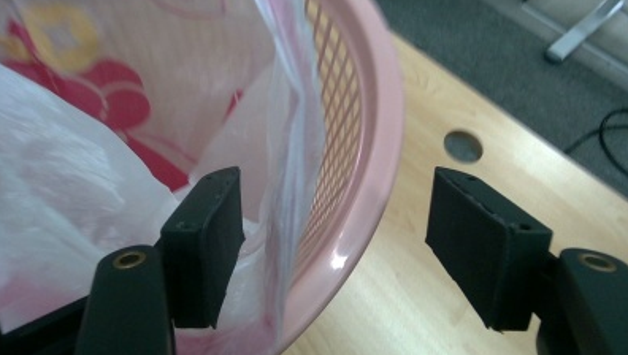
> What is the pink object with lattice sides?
Basket
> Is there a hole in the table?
Yes, there is.
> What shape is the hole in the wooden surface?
Round
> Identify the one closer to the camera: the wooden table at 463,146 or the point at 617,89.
The wooden table at 463,146.
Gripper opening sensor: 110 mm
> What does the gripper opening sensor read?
The gripper opening sensor reads 110 mm.
